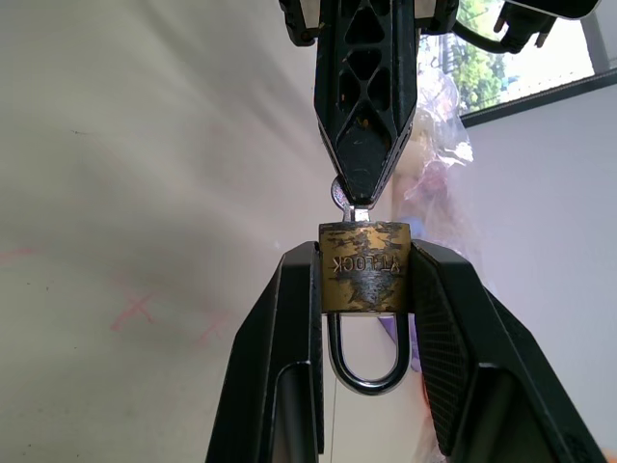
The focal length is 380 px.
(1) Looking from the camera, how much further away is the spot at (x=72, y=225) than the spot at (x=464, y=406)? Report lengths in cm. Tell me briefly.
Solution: By about 9.2 cm.
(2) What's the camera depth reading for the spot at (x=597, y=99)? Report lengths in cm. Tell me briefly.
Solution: Around 82.1 cm.
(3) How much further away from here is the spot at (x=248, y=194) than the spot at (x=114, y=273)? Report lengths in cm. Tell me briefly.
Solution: By about 9.6 cm.
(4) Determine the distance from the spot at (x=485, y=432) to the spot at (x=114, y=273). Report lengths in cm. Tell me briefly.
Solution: Roughly 15.2 cm.
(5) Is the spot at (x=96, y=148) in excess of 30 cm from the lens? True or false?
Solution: false
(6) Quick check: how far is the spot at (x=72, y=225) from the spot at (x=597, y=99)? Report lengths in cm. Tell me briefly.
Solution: roughly 103.3 cm
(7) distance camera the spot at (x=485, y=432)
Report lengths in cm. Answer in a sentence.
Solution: I'd say 6.2 cm.
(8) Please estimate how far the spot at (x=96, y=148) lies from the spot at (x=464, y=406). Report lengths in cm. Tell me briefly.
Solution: Just about 17.3 cm.
